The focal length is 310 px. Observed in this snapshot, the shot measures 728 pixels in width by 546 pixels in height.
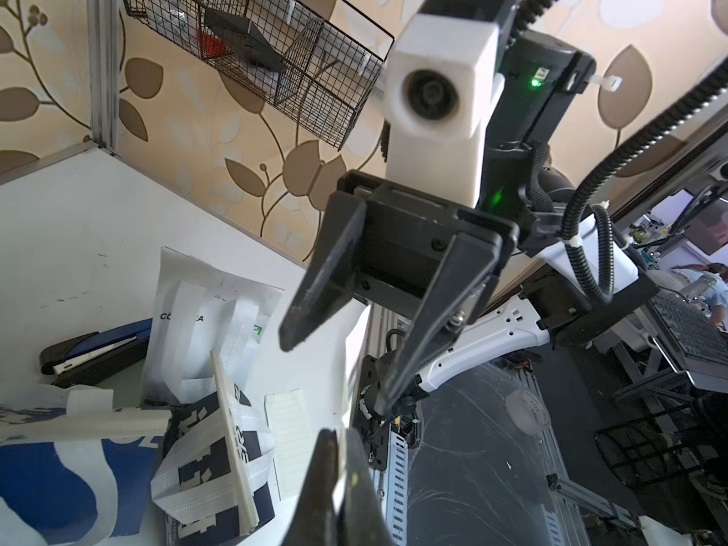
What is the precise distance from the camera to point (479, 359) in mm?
474

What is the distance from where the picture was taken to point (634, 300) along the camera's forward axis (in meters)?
0.396

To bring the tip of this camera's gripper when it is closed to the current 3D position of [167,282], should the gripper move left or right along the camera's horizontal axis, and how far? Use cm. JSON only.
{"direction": "left", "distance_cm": 18.0}

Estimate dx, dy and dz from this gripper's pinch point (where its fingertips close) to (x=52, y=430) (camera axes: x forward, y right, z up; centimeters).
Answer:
(8.5, -19.4, -4.5)

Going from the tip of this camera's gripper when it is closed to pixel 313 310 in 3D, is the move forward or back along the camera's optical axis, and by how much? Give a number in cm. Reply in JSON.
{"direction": "forward", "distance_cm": 5.7}

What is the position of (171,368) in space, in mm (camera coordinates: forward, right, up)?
(308, -205, -95)

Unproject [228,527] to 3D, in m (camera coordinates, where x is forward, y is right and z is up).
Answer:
(0.253, -0.117, -0.205)

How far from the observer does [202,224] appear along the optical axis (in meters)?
0.644

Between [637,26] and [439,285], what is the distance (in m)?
0.606

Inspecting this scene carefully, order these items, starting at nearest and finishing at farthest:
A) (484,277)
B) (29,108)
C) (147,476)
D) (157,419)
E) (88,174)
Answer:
(484,277) < (157,419) < (147,476) < (29,108) < (88,174)

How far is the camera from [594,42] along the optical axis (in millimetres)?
502

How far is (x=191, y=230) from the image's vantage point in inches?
24.37

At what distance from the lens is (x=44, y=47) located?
0.470 m

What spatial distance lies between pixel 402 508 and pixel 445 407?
0.775 feet

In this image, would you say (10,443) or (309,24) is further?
(309,24)

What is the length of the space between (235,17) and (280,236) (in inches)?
17.98

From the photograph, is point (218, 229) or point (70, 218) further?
point (218, 229)

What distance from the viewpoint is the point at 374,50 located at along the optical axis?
20.70 inches

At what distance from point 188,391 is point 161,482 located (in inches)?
3.11

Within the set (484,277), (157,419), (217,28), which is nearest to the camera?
(484,277)

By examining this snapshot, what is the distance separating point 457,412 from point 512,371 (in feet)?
1.038

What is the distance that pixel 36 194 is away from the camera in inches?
19.16

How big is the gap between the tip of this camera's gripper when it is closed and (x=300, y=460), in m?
0.436

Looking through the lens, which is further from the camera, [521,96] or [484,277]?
[521,96]

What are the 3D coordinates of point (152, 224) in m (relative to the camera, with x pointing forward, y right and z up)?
(0.576, -0.425, 0.090)

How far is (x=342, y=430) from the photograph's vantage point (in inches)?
3.54

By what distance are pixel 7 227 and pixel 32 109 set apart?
21.7cm
